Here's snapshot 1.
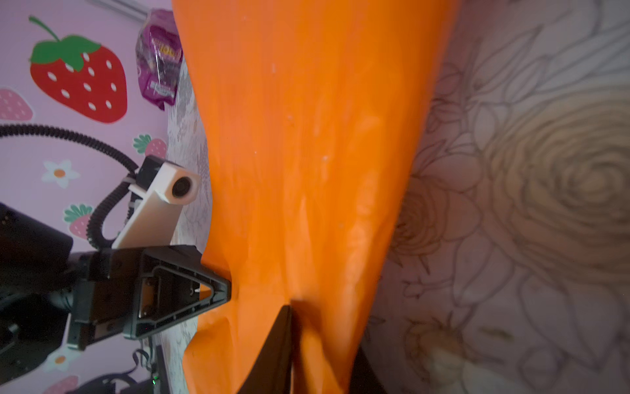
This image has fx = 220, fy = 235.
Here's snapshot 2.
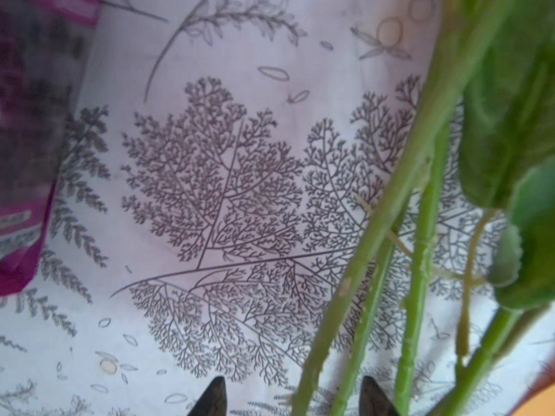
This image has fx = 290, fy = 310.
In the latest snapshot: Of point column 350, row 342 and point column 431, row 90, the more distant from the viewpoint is point column 350, row 342.
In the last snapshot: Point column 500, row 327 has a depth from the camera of 3 inches.
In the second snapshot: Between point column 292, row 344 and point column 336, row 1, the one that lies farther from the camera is point column 292, row 344.
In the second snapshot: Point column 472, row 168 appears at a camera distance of 3 inches.
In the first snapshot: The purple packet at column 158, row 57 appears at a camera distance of 18 inches.
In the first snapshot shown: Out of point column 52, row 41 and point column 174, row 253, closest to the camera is point column 174, row 253.
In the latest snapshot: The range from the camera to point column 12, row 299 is 5 inches.
